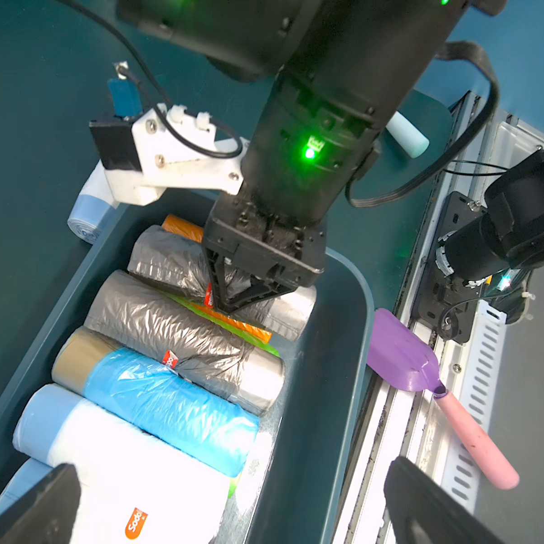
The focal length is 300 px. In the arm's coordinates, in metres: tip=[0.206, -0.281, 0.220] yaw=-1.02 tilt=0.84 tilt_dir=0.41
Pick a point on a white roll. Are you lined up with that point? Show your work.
White roll: at (129, 453)
Spot straight below the gripper: (201, 438)
Error right in the image: about -0.048 m
Error up in the image: about -0.008 m
Image right, in the arm's axes = (cos(yaw), sin(yaw)) = (cos(-1.02), sin(-1.02)) = (0.523, -0.852)
Image up, in the arm's axes = (-sin(yaw), cos(yaw)) = (0.852, 0.523)
Move = error right * image right + error up * image up = -0.048 * (0.523, -0.852) + (-0.008) * (0.852, 0.523) = (-0.032, 0.037) m
Goal = tip + move = (0.206, -0.281) + (-0.032, 0.037) = (0.174, -0.244) m
Distance to move = sqrt((-0.032)^2 + 0.037^2) = 0.049 m
Lined up (within 0.02 m)? 0.049 >= 0.02, so no
